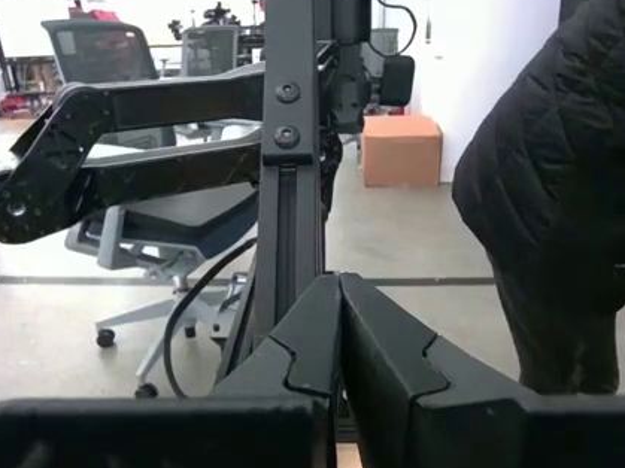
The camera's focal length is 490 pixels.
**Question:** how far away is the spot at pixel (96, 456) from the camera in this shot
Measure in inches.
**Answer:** I'd estimate 1.4 in.

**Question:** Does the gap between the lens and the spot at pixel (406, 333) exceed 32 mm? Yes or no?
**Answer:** yes

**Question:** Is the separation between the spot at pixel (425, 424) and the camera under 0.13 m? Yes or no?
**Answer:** yes

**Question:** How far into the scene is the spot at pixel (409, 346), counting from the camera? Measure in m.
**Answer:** Estimated at 0.071 m.

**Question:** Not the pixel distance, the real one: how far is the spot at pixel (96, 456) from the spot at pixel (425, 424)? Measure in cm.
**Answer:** Around 3.7 cm.

